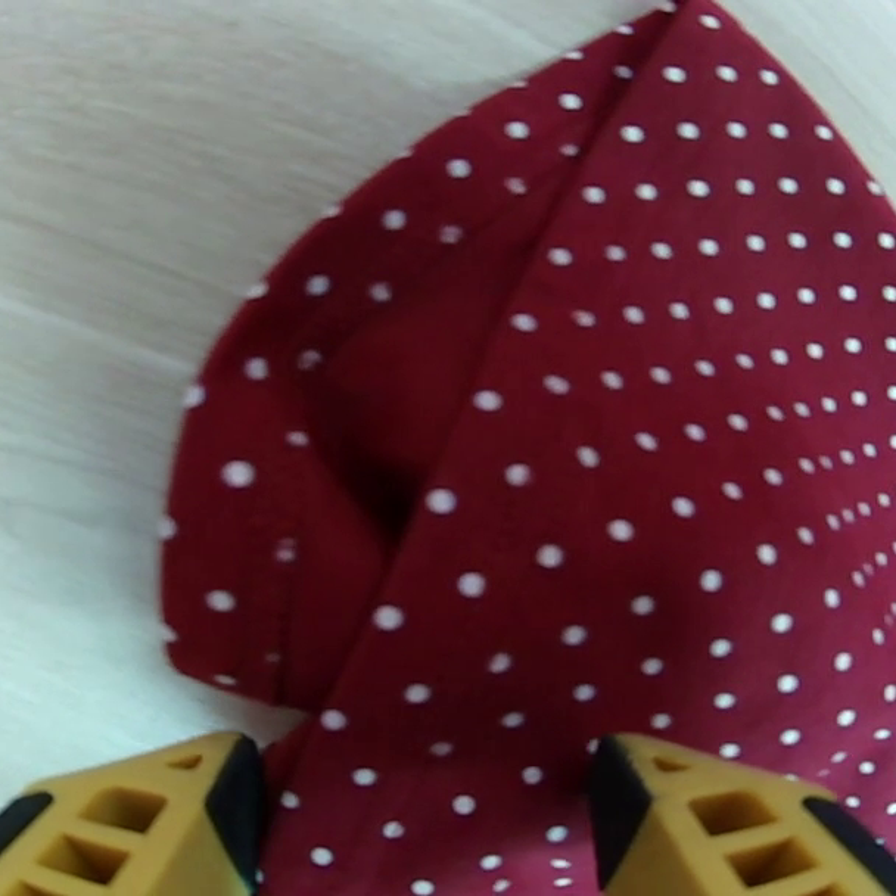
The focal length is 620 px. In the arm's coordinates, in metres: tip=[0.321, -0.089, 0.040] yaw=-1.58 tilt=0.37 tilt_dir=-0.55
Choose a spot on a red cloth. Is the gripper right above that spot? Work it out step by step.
Red cloth: pixel (603, 431)
Spot straight below the gripper: (419, 725)
Gap right in the image ≈ 0.036 m
Gap up in the image ≈ 0.050 m
Image right, in the arm's axes = (cos(yaw), sin(yaw)) = (cos(-1.58), sin(-1.58)) = (-0.009, -1.000)
Image up, in the arm's axes = (-sin(yaw), cos(yaw)) = (1.000, -0.009)
Move = gap right × image right + gap up × image up = 0.036 × (-0.009, -1.000) + 0.050 × (1.000, -0.009) = (0.050, -0.036) m
New position = tip + move = (0.321, -0.089) + (0.050, -0.036) = (0.371, -0.125) m
Distance to move = √(0.050² + (-0.036)²) = 0.062 m
Lined up (within 0.02 m)? 0.062 ≥ 0.02, so no
